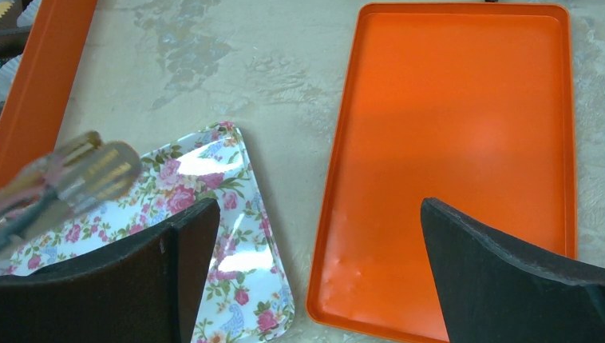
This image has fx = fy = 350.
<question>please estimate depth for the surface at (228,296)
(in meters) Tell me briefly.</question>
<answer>I'd estimate 0.31m.</answer>
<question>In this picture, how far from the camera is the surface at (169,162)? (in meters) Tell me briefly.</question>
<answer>Approximately 0.37m.</answer>
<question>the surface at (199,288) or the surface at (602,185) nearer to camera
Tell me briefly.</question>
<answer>It's the surface at (199,288).</answer>
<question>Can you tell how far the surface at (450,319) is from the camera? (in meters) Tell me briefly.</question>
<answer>Its depth is about 0.11m.</answer>
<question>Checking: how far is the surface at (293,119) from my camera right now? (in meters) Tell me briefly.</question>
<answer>Depth: 0.36m.</answer>
